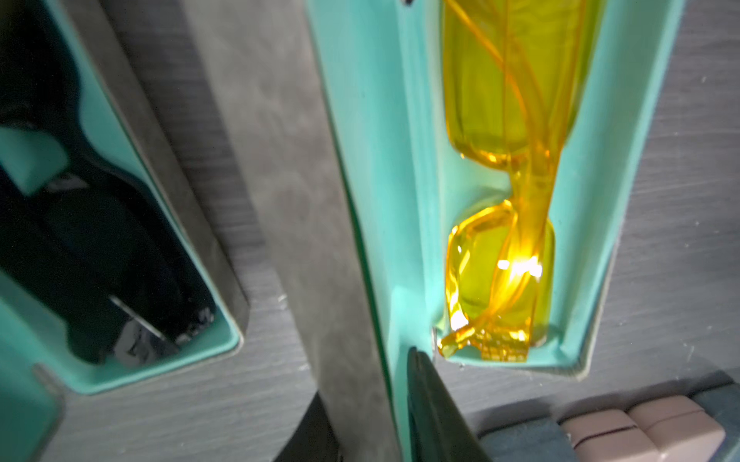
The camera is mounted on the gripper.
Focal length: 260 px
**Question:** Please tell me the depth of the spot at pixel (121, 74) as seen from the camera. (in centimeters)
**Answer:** Somewhere near 7.4 centimetres.

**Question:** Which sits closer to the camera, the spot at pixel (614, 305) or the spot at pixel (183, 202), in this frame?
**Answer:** The spot at pixel (183, 202) is nearer.

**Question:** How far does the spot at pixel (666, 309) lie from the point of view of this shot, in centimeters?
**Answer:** 17.9 centimetres from the camera.

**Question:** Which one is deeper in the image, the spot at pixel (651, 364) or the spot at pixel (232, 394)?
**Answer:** the spot at pixel (651, 364)

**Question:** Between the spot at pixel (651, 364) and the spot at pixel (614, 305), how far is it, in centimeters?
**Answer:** Around 8.7 centimetres, point to point.

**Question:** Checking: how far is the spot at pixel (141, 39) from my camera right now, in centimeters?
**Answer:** About 7.7 centimetres from the camera.

